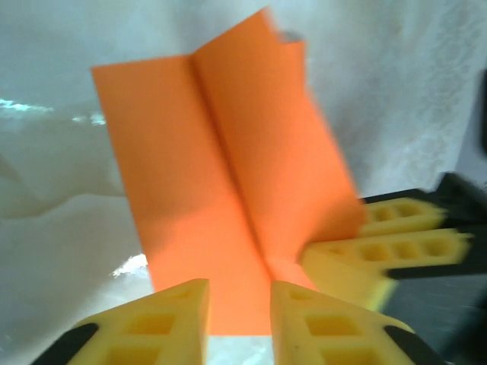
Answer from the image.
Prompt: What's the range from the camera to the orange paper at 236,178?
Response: 11.7 centimeters

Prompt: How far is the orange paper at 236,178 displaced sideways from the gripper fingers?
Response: 0.2 centimeters left

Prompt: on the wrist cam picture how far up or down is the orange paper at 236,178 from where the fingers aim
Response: 2.3 centimeters up

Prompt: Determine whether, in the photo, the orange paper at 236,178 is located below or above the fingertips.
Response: above

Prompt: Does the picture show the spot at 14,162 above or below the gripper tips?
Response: above

